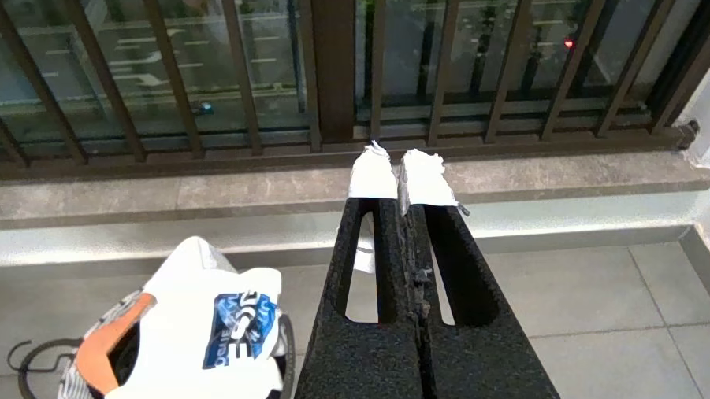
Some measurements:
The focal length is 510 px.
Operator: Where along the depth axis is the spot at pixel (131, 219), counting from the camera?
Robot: 1.105 m
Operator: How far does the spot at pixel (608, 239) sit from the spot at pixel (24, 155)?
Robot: 1.382 m
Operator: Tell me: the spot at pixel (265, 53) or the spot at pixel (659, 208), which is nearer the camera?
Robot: the spot at pixel (265, 53)
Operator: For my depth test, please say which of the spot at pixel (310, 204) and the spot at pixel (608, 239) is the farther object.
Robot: the spot at pixel (608, 239)
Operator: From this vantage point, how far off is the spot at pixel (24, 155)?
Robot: 1.085 m
